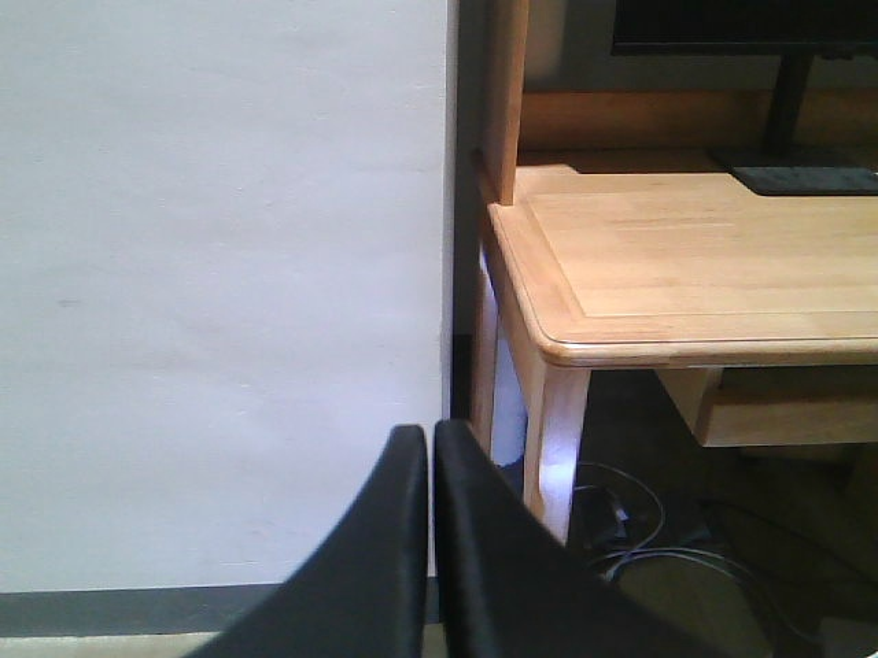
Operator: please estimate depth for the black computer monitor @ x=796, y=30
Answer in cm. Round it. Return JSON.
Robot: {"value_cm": 72}
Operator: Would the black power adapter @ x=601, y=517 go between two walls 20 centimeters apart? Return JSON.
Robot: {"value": true}
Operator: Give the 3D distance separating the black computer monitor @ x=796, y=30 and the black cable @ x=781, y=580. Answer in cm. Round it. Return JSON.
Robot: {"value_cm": 85}
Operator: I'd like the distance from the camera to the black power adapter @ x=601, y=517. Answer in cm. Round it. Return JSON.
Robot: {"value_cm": 133}
